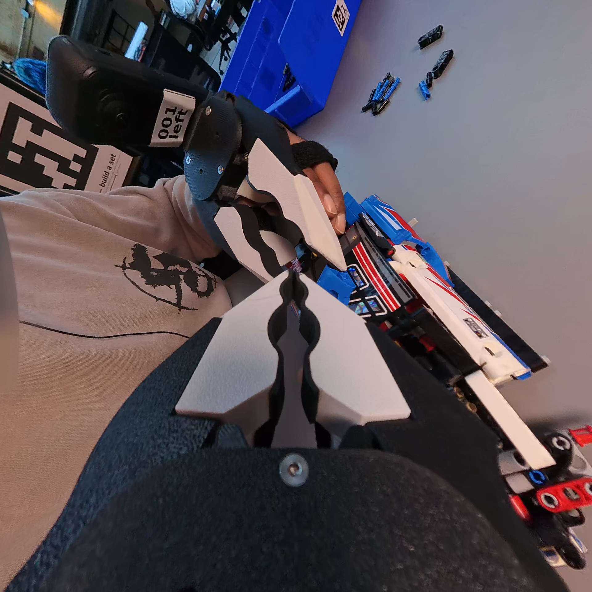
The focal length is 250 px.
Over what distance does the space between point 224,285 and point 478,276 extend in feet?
1.154

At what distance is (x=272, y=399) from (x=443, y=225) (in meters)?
0.199

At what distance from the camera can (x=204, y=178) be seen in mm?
194

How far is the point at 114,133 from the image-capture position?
0.149 metres

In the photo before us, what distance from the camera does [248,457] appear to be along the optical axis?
51mm

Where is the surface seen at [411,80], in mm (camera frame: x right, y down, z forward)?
(126, -236, 272)

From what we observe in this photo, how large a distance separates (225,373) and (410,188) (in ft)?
0.776

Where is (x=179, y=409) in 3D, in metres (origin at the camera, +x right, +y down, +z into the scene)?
(-0.030, 0.029, 0.065)

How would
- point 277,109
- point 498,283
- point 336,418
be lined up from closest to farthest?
point 336,418 → point 498,283 → point 277,109

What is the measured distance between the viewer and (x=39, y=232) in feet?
0.971

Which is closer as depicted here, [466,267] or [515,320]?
[515,320]

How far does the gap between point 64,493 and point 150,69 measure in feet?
1.009

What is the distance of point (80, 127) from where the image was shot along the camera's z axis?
0.132 m

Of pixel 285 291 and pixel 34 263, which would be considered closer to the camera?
pixel 285 291

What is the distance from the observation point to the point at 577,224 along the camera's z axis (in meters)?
0.145

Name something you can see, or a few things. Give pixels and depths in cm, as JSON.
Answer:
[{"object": "car", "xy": [432, 304], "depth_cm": 13.6}, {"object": "blue bin", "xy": [288, 57], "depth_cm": 31.6}]

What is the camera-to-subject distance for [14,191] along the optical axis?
1.870 ft

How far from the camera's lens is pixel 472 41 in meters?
0.231
